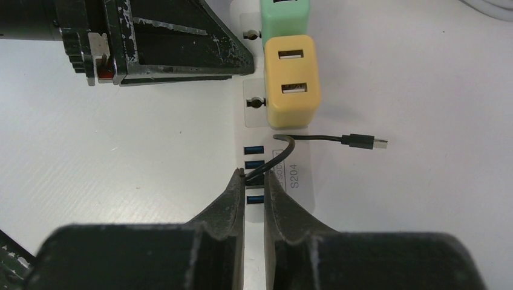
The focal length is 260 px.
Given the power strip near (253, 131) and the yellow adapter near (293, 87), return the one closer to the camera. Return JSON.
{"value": "yellow adapter"}
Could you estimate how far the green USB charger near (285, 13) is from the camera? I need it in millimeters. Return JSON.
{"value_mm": 130}
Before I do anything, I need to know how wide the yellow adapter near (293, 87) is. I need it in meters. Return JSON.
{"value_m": 0.025}
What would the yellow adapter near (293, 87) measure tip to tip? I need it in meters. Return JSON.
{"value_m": 0.049}
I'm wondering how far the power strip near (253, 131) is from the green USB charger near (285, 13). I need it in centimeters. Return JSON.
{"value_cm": 7.1}
